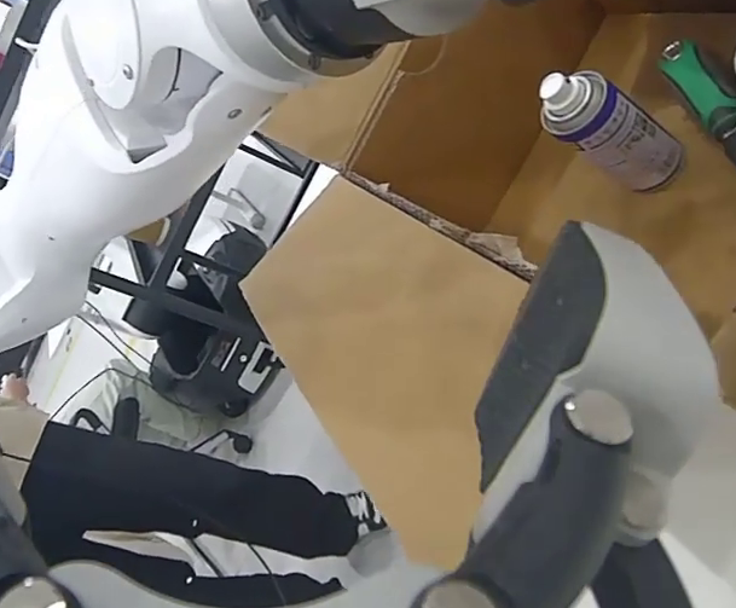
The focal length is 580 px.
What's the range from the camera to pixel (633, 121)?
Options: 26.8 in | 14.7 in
14.7 in

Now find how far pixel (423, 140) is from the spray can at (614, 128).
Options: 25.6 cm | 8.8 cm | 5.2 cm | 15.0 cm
15.0 cm

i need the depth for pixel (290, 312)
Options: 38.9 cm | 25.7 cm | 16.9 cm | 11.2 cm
38.9 cm

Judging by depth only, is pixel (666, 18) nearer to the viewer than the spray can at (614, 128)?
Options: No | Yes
No

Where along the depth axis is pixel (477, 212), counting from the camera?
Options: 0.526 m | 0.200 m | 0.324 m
0.526 m

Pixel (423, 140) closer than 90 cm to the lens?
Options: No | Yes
Yes

